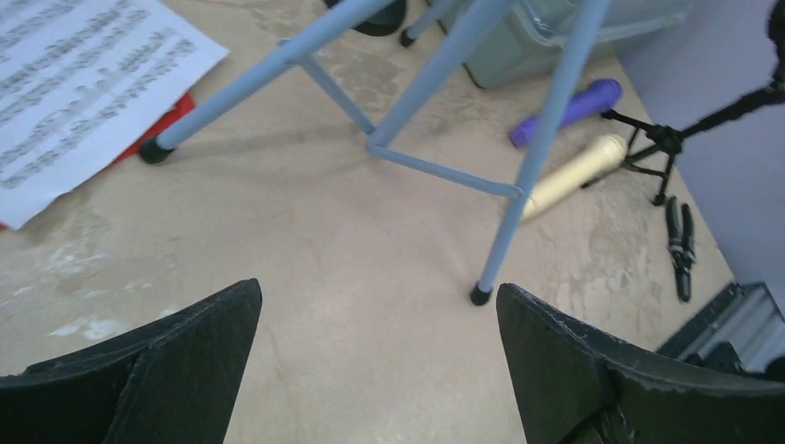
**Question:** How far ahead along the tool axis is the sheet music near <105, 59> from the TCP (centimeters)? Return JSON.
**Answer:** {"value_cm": 22.4}

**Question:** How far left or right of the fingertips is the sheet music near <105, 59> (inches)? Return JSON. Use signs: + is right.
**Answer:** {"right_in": -8.8}

